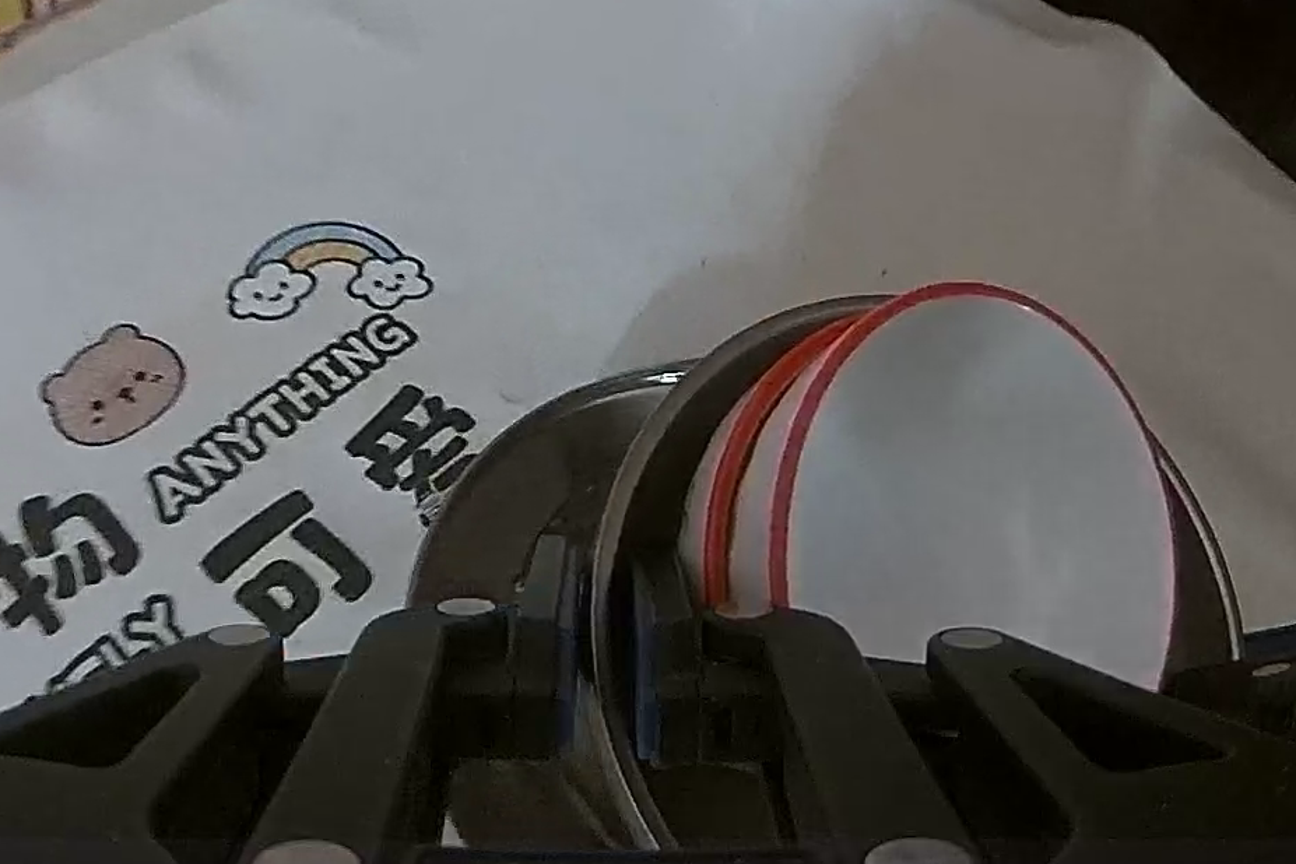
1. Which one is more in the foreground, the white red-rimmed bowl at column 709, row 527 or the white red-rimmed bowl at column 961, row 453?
the white red-rimmed bowl at column 709, row 527
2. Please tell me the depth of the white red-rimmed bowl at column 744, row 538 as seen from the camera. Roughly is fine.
13 centimeters
